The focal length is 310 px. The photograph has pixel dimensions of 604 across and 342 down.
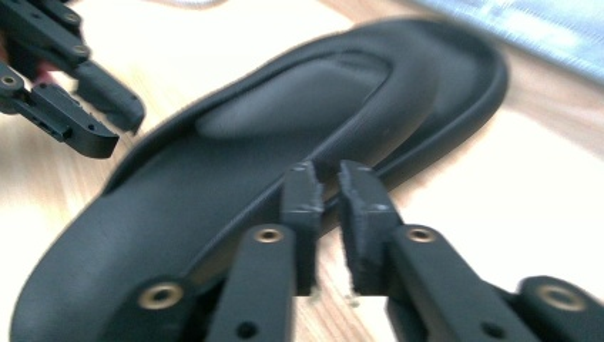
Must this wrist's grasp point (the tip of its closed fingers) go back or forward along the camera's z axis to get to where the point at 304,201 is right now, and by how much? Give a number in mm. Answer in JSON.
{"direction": "back", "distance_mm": 32}

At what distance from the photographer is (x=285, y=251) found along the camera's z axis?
6.7cm

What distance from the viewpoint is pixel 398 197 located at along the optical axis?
15.8 centimetres

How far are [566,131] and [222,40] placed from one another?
0.245 meters

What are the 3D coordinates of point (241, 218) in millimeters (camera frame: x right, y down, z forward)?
(-18, 14, 92)

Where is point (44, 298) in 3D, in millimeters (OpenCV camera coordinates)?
(-119, 60, 143)

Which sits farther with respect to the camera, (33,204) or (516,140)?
(33,204)

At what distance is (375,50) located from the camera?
0.130 metres

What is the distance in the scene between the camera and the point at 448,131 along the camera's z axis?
0.149 m

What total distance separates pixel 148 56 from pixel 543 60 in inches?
11.65

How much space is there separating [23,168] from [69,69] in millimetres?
120

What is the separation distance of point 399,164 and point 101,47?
31.1 centimetres

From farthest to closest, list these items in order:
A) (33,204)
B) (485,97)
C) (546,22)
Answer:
(33,204) → (546,22) → (485,97)

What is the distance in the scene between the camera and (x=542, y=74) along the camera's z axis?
176 millimetres

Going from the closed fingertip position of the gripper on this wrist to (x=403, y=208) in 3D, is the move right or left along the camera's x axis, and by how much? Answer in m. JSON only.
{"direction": "right", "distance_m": 0.042}

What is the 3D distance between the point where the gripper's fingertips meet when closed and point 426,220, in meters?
0.066

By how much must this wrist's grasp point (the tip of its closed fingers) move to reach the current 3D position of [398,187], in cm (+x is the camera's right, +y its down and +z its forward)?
(4.2, 0.2, 4.9)

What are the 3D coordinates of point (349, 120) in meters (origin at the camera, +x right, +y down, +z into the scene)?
(0.018, -0.019, 0.117)

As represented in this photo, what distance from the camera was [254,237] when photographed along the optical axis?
0.071m

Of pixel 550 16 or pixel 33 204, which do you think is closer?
pixel 550 16

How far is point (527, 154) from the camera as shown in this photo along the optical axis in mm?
154

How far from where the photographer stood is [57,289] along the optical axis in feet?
0.472

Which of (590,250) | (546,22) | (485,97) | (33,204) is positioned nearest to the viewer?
(590,250)

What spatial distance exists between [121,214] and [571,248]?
0.210 meters

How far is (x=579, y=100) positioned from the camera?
0.163m

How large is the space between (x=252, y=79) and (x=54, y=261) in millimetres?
133

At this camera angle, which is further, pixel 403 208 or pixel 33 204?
pixel 33 204
